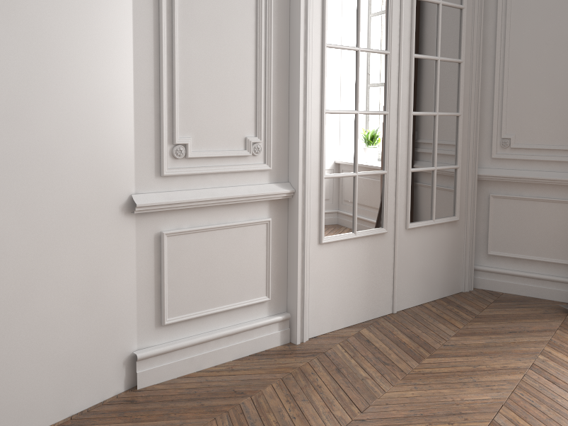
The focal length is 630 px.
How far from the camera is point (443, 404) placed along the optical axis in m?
2.54

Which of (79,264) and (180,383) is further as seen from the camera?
(180,383)

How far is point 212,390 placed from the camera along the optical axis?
8.80ft

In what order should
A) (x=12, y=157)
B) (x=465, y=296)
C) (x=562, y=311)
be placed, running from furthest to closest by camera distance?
(x=465, y=296) → (x=562, y=311) → (x=12, y=157)

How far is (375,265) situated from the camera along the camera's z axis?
11.6ft

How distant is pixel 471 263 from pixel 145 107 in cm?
252

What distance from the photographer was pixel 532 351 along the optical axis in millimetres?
3103

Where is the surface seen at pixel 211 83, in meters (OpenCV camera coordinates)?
(-0.32, -0.58, 2.77)

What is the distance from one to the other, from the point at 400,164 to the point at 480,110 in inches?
36.3

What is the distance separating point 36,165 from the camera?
7.29 feet

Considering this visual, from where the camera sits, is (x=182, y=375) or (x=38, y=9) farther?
(x=182, y=375)

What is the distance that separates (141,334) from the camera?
8.90ft

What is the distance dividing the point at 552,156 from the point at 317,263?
1.75 m

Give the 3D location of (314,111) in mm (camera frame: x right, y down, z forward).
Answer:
(153, -510, 3111)

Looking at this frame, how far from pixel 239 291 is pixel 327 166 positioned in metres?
0.78

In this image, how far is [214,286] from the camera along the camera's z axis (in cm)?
291

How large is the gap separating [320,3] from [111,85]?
46.5 inches

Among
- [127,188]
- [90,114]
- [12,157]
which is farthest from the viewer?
[127,188]

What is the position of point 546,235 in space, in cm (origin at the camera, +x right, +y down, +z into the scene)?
(168, 14, 395)

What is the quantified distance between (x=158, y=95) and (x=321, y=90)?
889 mm

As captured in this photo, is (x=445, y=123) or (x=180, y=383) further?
(x=445, y=123)

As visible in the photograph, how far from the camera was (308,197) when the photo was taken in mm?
3138

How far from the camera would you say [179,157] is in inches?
106
